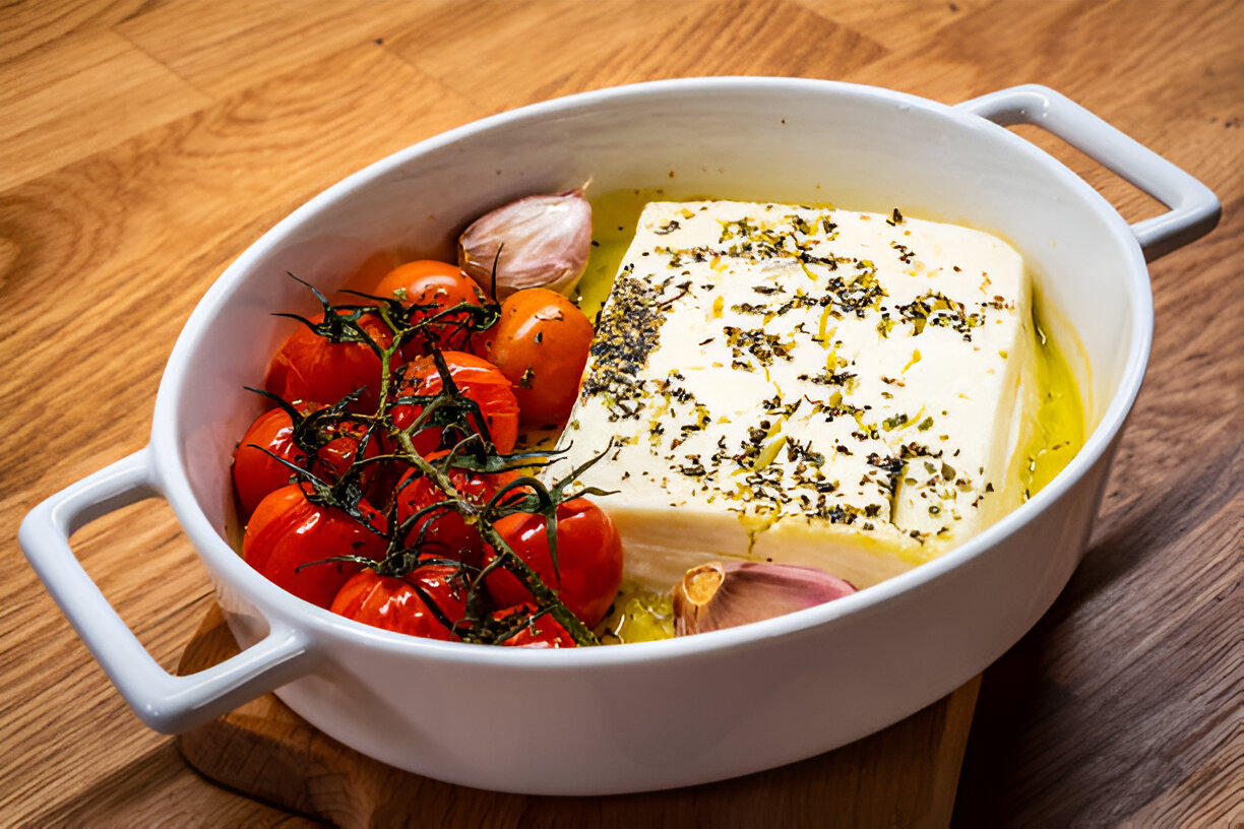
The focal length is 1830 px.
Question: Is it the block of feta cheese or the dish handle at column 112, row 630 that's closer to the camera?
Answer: The dish handle is closer to the camera.

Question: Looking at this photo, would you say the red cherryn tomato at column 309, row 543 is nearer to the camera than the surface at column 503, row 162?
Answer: yes

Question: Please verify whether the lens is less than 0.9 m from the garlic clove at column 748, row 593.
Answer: yes

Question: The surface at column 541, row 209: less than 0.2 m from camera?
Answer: no

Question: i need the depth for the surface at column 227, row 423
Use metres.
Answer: Approximately 0.397 m.

